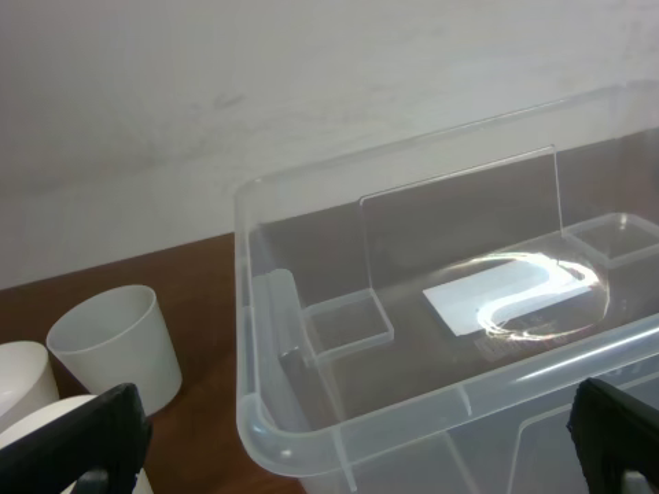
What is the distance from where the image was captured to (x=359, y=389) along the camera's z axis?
0.323m

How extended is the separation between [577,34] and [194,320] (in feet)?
1.923

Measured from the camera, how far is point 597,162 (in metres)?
0.394

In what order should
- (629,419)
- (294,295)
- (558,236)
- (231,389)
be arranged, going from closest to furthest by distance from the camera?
(629,419) → (231,389) → (294,295) → (558,236)

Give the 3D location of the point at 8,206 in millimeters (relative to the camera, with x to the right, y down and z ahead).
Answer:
(-394, -50, 577)

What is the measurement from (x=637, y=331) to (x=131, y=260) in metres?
0.599

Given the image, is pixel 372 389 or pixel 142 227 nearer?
pixel 372 389

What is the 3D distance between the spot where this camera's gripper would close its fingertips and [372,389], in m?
0.237

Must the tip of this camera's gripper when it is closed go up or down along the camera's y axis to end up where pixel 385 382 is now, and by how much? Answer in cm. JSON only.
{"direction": "down", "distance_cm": 6.5}

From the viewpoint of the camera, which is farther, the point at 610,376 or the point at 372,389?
the point at 372,389

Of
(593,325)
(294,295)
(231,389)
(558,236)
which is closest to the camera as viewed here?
(593,325)

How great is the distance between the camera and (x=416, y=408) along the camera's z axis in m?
0.145

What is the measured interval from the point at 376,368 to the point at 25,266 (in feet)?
1.706

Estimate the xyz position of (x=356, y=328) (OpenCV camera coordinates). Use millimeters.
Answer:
(23, 70, 382)

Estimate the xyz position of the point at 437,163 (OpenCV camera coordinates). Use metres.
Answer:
(0.091, -0.070, 0.370)

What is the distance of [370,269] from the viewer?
16.08 inches

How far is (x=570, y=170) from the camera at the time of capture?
1.290 feet

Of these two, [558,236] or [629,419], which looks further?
[558,236]

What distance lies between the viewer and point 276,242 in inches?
14.83

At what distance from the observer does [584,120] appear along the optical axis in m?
0.373

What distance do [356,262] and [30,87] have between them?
1.390 ft

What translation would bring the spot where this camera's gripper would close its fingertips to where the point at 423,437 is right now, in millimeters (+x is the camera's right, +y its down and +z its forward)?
(23, 27, 45)

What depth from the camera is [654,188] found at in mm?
397

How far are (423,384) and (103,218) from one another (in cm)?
47.7

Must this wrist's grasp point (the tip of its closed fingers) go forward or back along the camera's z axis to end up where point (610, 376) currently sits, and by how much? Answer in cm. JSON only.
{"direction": "forward", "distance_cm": 5.8}

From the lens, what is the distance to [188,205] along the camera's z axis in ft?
1.972

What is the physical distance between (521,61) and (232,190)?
1.361 ft
